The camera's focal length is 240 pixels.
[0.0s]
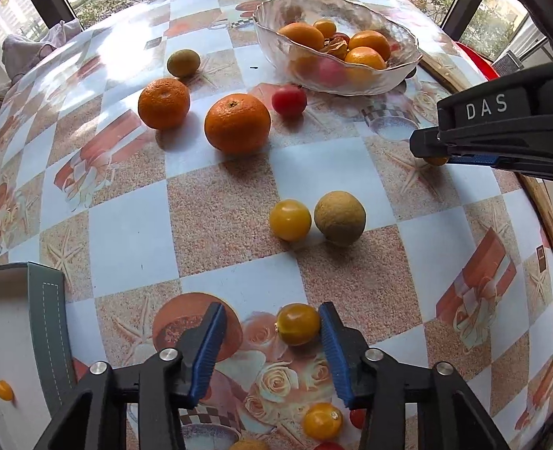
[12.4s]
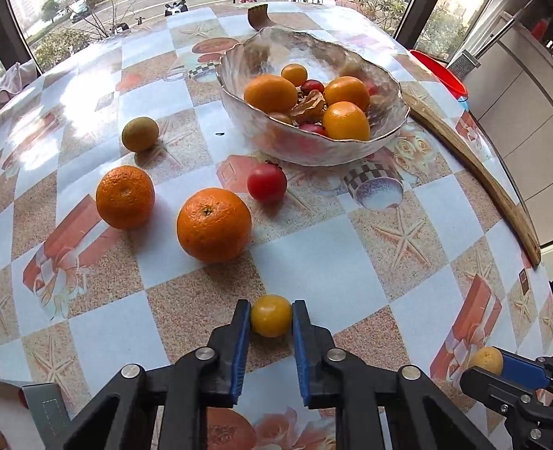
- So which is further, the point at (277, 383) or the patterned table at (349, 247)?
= patterned table at (349, 247)
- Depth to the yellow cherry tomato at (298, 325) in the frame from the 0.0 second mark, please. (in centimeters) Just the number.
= 10.6
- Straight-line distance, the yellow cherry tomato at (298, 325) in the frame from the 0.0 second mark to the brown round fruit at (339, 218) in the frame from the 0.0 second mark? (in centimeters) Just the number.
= 5.4
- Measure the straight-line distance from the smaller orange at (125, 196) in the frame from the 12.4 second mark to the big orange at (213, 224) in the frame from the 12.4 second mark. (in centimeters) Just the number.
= 5.5
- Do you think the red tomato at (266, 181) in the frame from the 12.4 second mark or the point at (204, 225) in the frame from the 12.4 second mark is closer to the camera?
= point at (204, 225) in the frame from the 12.4 second mark
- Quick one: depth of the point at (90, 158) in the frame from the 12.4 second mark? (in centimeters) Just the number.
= 15.1
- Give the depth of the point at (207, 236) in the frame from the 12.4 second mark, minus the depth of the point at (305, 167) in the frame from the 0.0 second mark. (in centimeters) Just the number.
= -3.8
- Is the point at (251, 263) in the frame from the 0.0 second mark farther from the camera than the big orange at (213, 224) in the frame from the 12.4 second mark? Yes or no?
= Yes
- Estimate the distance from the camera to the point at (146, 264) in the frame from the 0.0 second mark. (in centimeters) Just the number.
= 12.9
